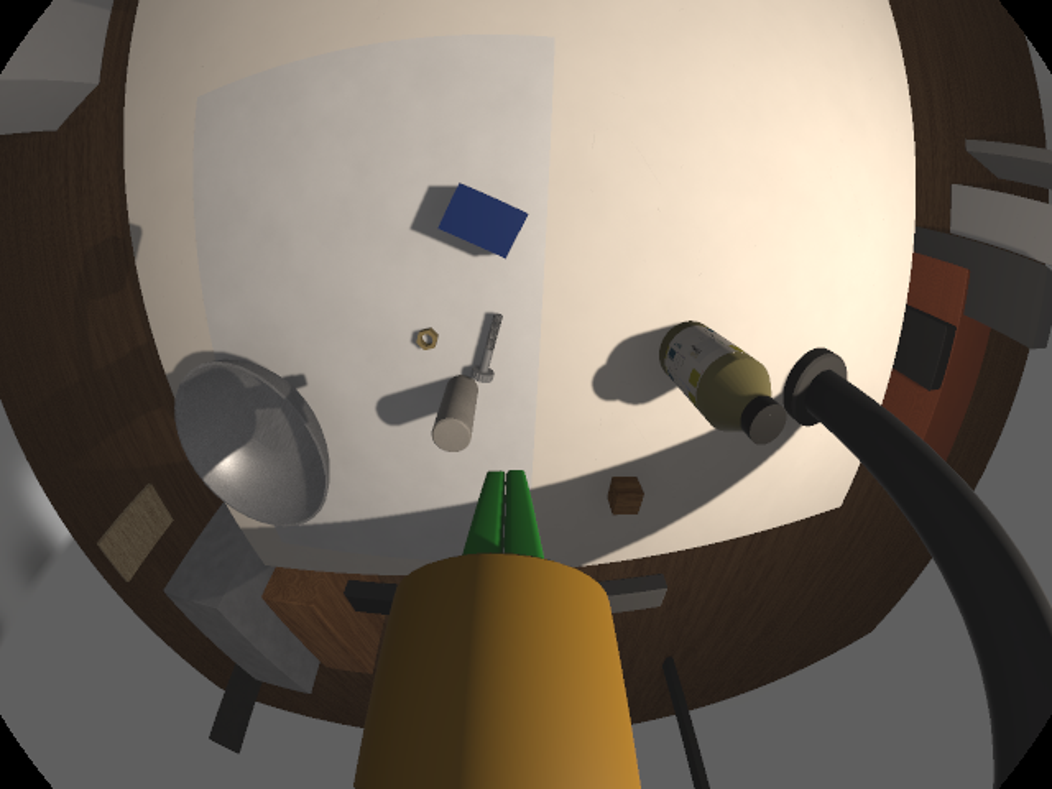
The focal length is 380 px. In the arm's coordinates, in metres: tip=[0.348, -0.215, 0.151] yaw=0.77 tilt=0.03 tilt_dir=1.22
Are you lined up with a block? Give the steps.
Block: pixel (482, 221)
Spot straight below the gripper: (506, 329)
Offset right in the image ≈ -0.010 m
Offset up in the image ≈ 0.090 m
Image right, in the arm's axes = (cos(yaw), sin(yaw)) = (cos(0.77), sin(0.77)) = (0.718, 0.696)
Image up, in the arm's axes = (-sin(yaw), cos(yaw)) = (-0.696, 0.718)
Move = offset right · image right + offset up · image up = -0.010 · (0.718, 0.696) + 0.090 · (-0.696, 0.718) = (-0.070, 0.058) m
Target = tip + move = (0.348, -0.215) + (-0.070, 0.058) = (0.278, -0.157) m
Distance to move = √((-0.070)² + 0.058²) = 0.091 m
Lined up (within 0.02 m)? 0.091 ≥ 0.02, so no
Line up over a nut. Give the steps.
Nut: pixel (424, 344)
Spot straight below the gripper: (506, 329)
Offset right in the image ≈ -0.069 m
Offset up in the image ≈ -0.005 m
Image right, in the arm's axes = (cos(yaw), sin(yaw)) = (cos(0.77), sin(0.77)) = (0.718, 0.696)
Image up, in the arm's axes = (-sin(yaw), cos(yaw)) = (-0.696, 0.718)
Move = offset right · image right + offset up · image up = -0.069 · (0.718, 0.696) + (-0.005) · (-0.696, 0.718) = (-0.046, -0.052) m
Target = tip + move = (0.348, -0.215) + (-0.046, -0.052) = (0.302, -0.267) m
Distance to move = √((-0.046)² + (-0.052)²) = 0.069 m
Already lined up (within 0.02 m)? 0.069 ≥ 0.02, so no
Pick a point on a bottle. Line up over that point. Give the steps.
Bottle: pixel (722, 382)
Spot straight below the gripper: (506, 329)
Offset right in the image ≈ 0.143 m
Offset up in the image ≈ -0.012 m
Image right, in the arm's axes = (cos(yaw), sin(yaw)) = (cos(0.77), sin(0.77)) = (0.718, 0.696)
Image up, in the arm's axes = (-sin(yaw), cos(yaw)) = (-0.696, 0.718)
Move = offset right · image right + offset up · image up = 0.143 · (0.718, 0.696) + (-0.012) · (-0.696, 0.718) = (0.111, 0.091) m
Target = tip + move = (0.348, -0.215) + (0.111, 0.091) = (0.459, -0.124) m
Distance to move = √(0.111² + 0.091²) = 0.144 m
Already lined up (within 0.02 m)? 0.144 ≥ 0.02, so no
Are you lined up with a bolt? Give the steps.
Bolt: pixel (484, 365)
Spot straight below the gripper: (506, 329)
Offset right in the image ≈ -0.020 m
Offset up in the image ≈ -0.025 m
Image right, in the arm's axes = (cos(yaw), sin(yaw)) = (cos(0.77), sin(0.77)) = (0.718, 0.696)
Image up, in the arm's axes = (-sin(yaw), cos(yaw)) = (-0.696, 0.718)
Move = offset right · image right + offset up · image up = -0.020 · (0.718, 0.696) + (-0.025) · (-0.696, 0.718) = (0.003, -0.032) m
Target = tip + move = (0.348, -0.215) + (0.003, -0.032) = (0.351, -0.247) m
Distance to move = √(0.003² + (-0.032)²) = 0.032 m
Lined up (within 0.02 m)? 0.032 ≥ 0.02, so no
